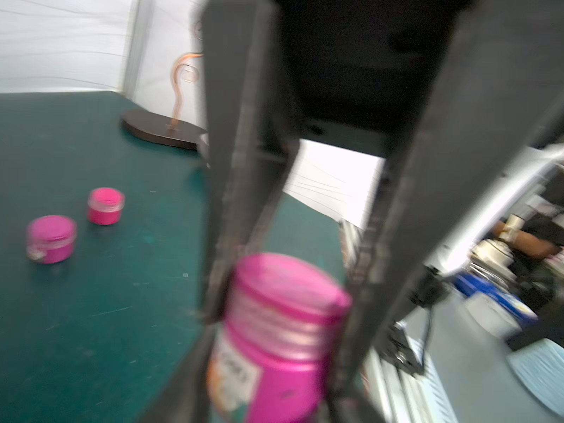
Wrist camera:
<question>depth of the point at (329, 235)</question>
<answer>61.0 centimeters.</answer>
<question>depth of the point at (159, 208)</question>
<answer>36.3 centimeters.</answer>
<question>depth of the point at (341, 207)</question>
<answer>72.1 centimeters.</answer>
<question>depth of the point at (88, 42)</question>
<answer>48.1 centimeters.</answer>
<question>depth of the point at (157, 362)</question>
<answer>21.5 centimeters.</answer>
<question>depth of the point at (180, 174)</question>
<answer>46.2 centimeters.</answer>
